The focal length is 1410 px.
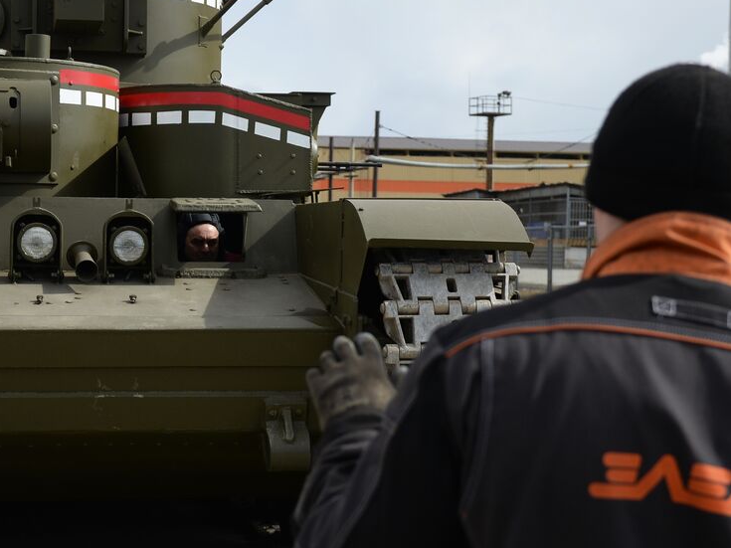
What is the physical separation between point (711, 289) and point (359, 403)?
0.53m

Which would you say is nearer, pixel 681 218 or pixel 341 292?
pixel 681 218

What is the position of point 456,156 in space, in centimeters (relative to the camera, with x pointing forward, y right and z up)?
(5383, 347, 445)

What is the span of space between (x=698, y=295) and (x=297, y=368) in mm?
3856

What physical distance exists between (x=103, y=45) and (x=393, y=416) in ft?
21.0

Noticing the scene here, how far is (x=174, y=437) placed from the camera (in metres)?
5.59

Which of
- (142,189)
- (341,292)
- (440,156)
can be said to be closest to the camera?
(341,292)

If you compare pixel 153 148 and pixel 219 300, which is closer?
pixel 219 300

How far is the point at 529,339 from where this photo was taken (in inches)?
71.0

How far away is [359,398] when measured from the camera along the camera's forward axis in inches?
81.4

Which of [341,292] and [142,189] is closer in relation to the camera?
[341,292]

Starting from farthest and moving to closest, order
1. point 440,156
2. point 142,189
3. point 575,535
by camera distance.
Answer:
1. point 440,156
2. point 142,189
3. point 575,535

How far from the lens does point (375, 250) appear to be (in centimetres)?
561

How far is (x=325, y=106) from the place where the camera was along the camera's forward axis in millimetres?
8533

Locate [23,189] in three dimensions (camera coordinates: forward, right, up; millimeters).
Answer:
(6489, -1586, 392)

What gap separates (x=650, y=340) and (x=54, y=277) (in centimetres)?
455

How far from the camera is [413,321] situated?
18.0 feet

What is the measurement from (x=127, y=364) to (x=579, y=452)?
3.87 m

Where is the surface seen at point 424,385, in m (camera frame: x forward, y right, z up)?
(1.82, 0.08, -0.14)

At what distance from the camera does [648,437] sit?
1.74 meters

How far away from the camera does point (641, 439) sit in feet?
5.72

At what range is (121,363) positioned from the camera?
5426 mm

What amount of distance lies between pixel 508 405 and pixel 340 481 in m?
0.30
